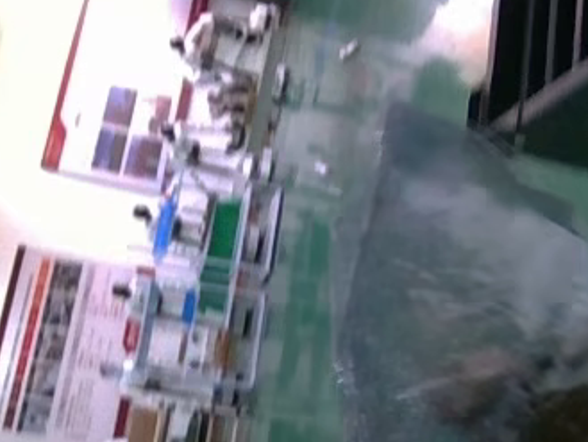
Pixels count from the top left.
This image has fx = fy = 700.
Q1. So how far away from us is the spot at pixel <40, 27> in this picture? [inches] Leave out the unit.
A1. 322.8

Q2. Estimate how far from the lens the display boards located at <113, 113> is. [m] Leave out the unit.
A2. 8.126

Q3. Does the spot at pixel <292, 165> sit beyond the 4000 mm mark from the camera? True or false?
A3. True.

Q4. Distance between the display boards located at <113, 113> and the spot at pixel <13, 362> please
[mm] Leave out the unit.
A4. 2910

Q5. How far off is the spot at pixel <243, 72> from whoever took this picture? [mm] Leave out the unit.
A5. 4920

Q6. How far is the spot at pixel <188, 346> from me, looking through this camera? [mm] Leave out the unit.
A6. 6969

